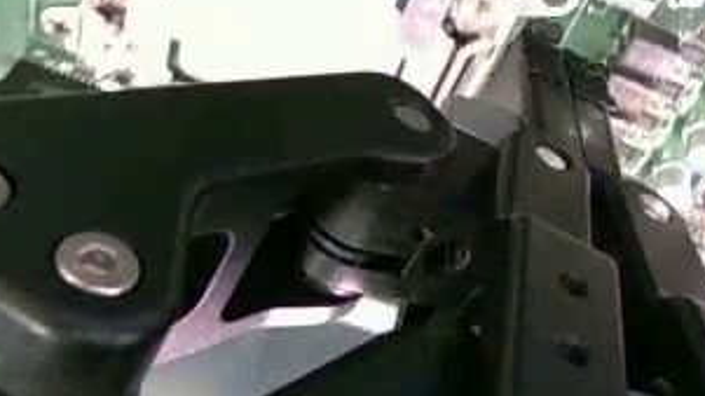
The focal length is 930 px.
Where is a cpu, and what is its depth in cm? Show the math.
Pixel: (277, 1)
Edges: (167, 0), (394, 0)
Span in pixels = 394 - 167 = 227 px
Real span ≈ 4.7 cm
Distance = focal length * real span / span in pixels = 930 * 4.7 / 227 = 19.3 cm
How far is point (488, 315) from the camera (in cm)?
8.6
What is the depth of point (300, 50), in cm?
19.1
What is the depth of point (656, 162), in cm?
21.0
